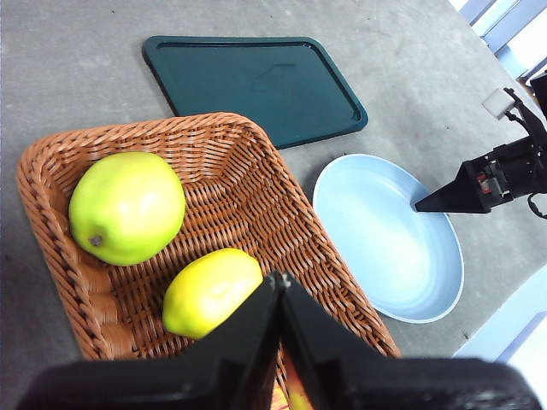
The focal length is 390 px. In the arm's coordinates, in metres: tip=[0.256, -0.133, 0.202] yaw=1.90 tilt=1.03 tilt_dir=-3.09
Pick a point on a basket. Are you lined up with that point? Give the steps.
Basket: at (282, 222)
Going straight down, the gripper lands at: (169, 386)
Gap right in the picture ≈ 0.069 m
Gap up in the picture ≈ 0.131 m
Picture right, in the arm's axes = (cos(yaw), sin(yaw)) = (cos(1.90), sin(1.90)) = (-0.323, 0.946)
Picture up, in the arm's axes = (-sin(yaw), cos(yaw)) = (-0.946, -0.323)
Move = gap right × picture right + gap up × picture up = 0.069 × (-0.323, 0.946) + 0.131 × (-0.946, -0.323) = (-0.146, 0.023) m
New position = tip + move = (0.256, -0.133) + (-0.146, 0.023) = (0.110, -0.110) m
Distance to move = √((-0.146)² + 0.023²) = 0.148 m
Lined up (within 0.02 m)? 0.148 ≥ 0.02, so no
